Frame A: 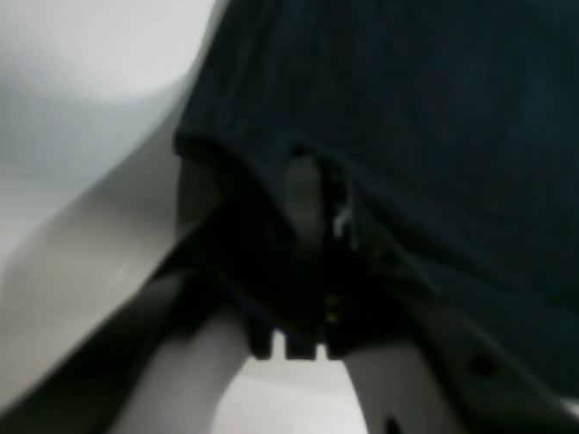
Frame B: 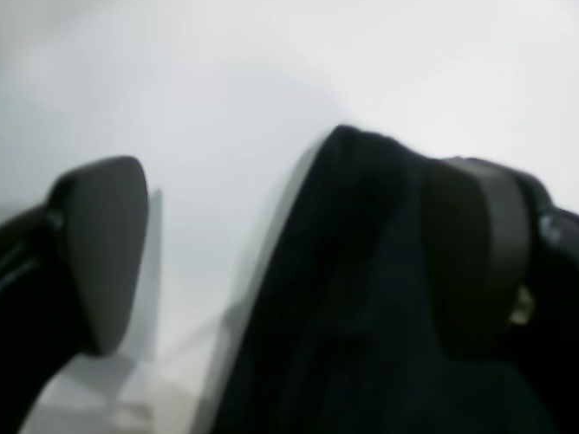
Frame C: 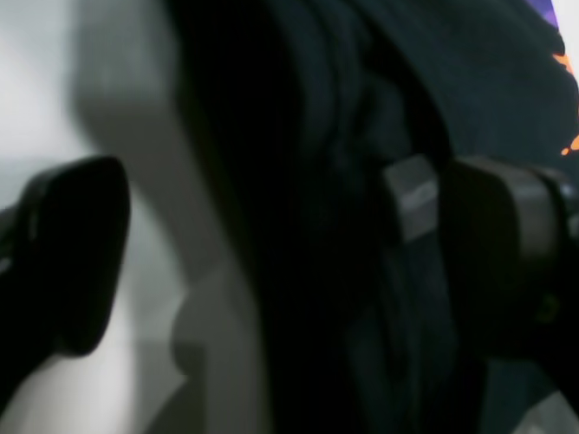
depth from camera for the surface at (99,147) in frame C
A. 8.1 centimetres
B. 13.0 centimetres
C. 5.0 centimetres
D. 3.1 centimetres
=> B.
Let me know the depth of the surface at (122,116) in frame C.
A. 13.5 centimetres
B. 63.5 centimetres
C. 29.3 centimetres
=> A.
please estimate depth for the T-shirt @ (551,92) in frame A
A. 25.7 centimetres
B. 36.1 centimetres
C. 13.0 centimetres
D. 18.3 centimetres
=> A.
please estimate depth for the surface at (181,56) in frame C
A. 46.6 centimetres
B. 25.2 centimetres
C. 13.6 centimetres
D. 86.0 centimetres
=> C.
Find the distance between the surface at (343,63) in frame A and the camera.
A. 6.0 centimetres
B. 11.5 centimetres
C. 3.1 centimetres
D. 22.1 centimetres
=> D.
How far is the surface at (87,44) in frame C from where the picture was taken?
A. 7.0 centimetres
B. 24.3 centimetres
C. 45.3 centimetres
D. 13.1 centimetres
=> D.
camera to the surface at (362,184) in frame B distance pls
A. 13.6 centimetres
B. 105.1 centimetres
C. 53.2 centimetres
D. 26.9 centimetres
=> A.
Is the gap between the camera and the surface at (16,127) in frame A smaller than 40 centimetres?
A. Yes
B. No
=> A.
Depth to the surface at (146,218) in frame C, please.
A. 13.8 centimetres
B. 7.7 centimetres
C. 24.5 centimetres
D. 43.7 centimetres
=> A.
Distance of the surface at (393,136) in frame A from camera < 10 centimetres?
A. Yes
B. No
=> B.
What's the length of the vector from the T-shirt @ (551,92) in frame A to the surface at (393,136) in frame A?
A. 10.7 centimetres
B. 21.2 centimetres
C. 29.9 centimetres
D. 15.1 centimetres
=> A.
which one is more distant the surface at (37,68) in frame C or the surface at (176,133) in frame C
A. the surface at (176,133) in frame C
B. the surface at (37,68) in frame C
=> A.
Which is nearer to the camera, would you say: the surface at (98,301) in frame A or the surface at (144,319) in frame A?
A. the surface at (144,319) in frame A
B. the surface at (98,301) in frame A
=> A.
